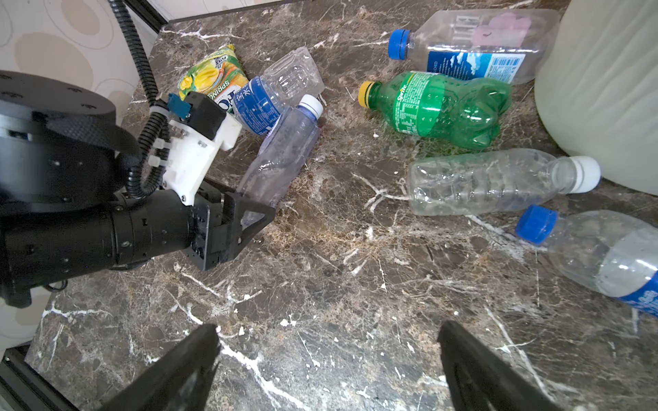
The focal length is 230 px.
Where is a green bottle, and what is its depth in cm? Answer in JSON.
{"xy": [437, 106], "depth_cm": 22.9}
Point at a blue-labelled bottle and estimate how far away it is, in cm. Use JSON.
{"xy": [601, 244], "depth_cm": 17.2}
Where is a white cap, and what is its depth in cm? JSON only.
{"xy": [588, 170], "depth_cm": 20.2}
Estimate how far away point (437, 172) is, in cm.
22.2
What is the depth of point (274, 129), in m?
0.293
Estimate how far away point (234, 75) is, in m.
0.385
